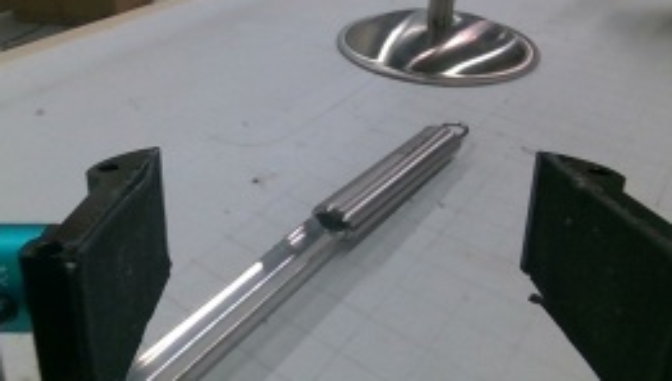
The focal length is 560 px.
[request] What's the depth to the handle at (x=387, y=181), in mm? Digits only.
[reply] 248
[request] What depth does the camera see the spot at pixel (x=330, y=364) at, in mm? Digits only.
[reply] 190
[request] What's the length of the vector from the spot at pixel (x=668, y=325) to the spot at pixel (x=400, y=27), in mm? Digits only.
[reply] 390
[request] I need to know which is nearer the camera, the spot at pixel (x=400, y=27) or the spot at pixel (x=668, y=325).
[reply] spot at pixel (x=668, y=325)
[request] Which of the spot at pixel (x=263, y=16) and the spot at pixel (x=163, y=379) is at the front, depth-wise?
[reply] spot at pixel (x=163, y=379)
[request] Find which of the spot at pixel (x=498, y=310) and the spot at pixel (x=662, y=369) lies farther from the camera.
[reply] spot at pixel (x=498, y=310)
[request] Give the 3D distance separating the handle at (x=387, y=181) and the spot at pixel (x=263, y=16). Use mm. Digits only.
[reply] 286
